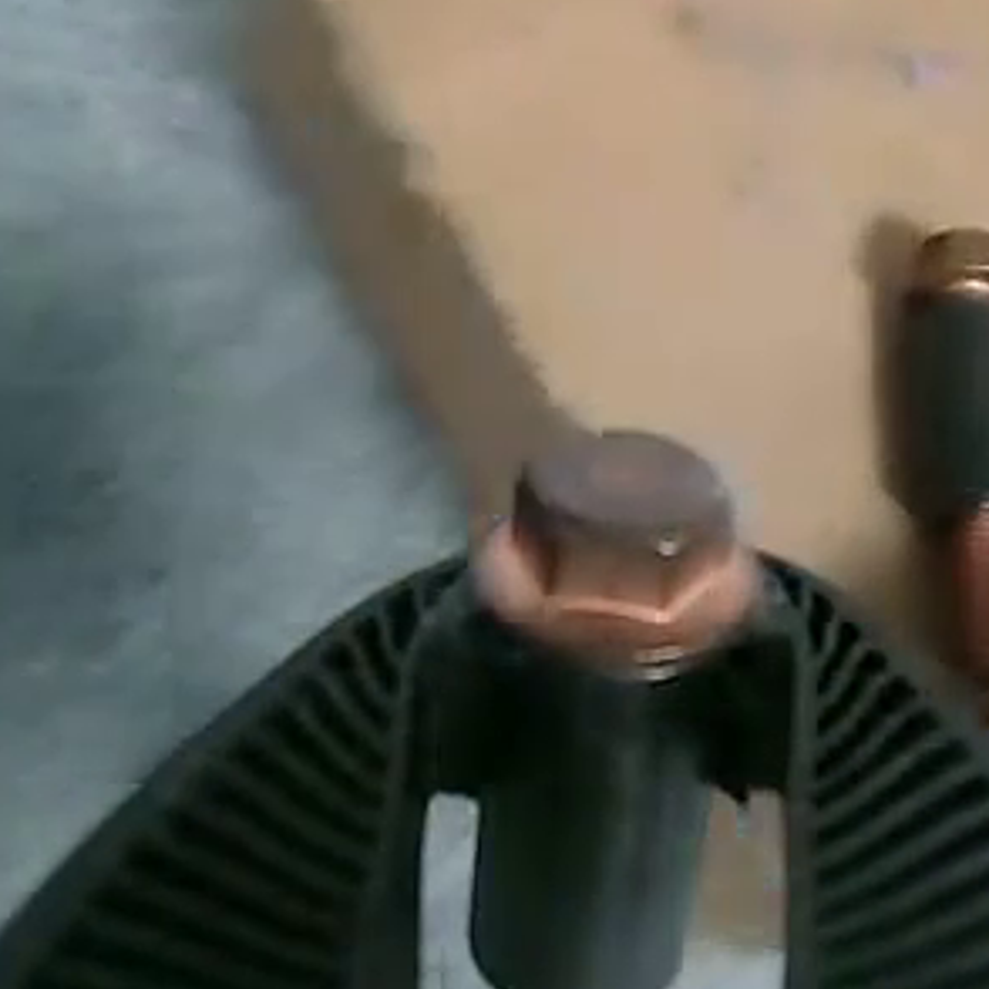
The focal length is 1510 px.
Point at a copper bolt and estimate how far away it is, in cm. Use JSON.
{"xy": [624, 566], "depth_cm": 10.8}
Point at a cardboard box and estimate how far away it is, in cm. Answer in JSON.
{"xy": [630, 72], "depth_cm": 26.8}
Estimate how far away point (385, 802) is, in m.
0.09
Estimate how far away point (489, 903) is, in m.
0.12
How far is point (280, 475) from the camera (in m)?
0.21
